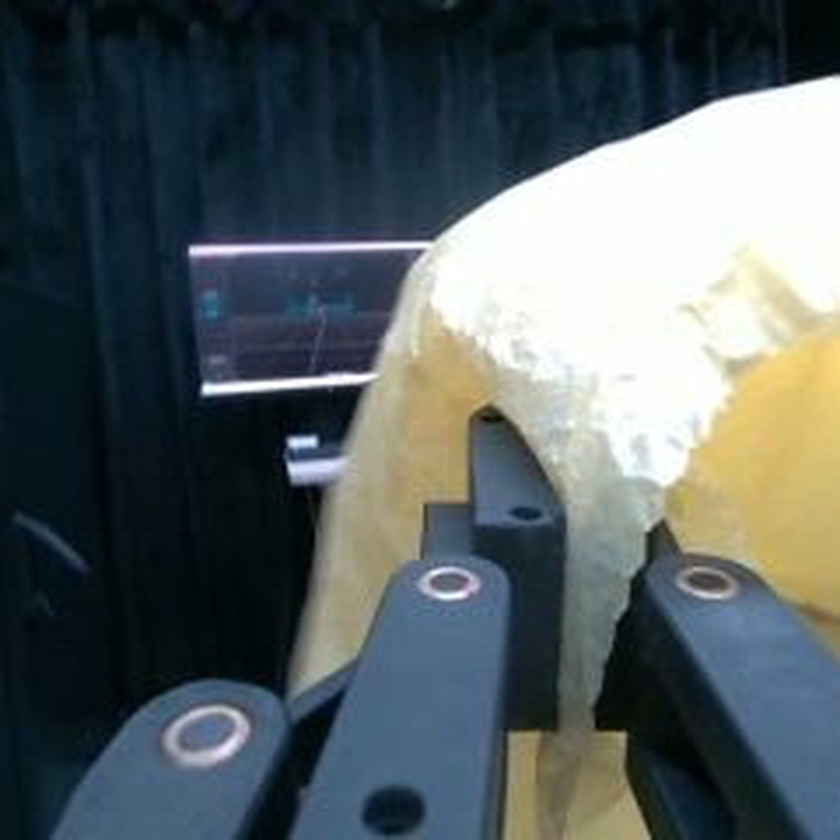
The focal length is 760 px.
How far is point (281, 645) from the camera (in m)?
2.01
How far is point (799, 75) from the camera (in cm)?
136.7
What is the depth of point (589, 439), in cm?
8.3
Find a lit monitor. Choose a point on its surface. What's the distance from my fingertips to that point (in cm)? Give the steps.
Where the fingertips would meet: pixel (527, 467), depth ≈ 11.2 cm
Lit monitor: pixel (299, 316), depth ≈ 181.1 cm
Ahead = object depth − fingertip depth = 181.1 − 11.2 = 169.9 cm
Right of the fingertips ≈ -38.1 cm
Down from the fingertips ≈ -25.7 cm
Straight-line distance = √(ahead² + right² + down²) = √(169.9² + (-38.1)² + (-25.7)²) = 176.0 cm
